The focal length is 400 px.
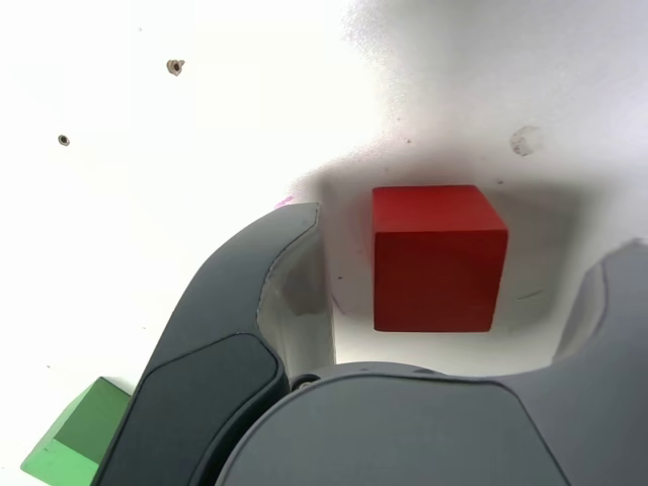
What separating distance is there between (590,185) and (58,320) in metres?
0.253

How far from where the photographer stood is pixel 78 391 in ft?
0.757

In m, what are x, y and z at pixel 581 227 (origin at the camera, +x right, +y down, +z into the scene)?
(0.103, -0.006, 0.155)

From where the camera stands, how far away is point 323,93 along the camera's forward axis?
140 mm

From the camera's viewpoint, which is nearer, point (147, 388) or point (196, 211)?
point (147, 388)

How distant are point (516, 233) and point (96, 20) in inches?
6.85

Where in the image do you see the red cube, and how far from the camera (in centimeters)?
(437, 258), 12.3 centimeters

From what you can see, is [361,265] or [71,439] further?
[71,439]

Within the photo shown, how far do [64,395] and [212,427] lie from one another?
0.753 feet

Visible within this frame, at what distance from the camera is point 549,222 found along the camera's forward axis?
155 millimetres

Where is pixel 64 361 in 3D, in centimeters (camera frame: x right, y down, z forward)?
(-14.4, 6.6, 21.9)

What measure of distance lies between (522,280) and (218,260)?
0.134 meters

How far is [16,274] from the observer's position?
0.192 m

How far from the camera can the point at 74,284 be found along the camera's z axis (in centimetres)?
19.2

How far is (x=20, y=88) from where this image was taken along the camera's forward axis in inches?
5.84

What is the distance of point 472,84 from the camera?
0.134 meters

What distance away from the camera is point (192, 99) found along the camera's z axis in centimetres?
14.5

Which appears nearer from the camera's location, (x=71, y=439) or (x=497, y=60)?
(x=497, y=60)
